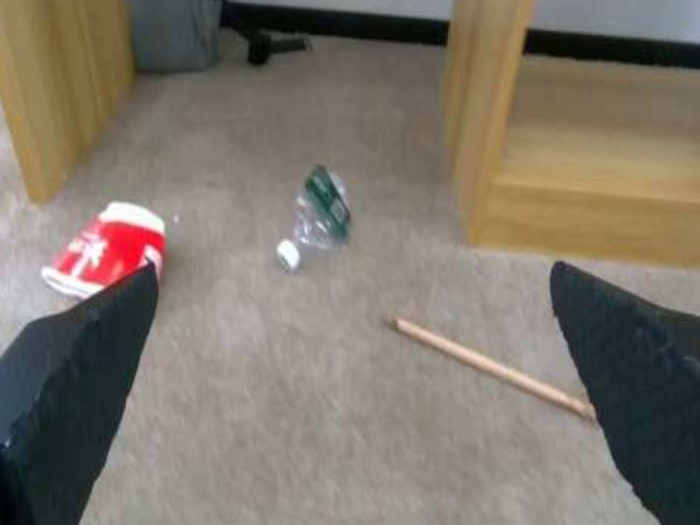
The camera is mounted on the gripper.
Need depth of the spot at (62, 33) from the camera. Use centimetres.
75
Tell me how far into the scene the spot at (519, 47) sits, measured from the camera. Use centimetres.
60
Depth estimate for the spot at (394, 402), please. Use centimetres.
55
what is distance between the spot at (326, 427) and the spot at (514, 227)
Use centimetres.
37
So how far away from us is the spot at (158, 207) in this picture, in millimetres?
745
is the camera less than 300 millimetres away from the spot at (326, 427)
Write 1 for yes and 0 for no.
0
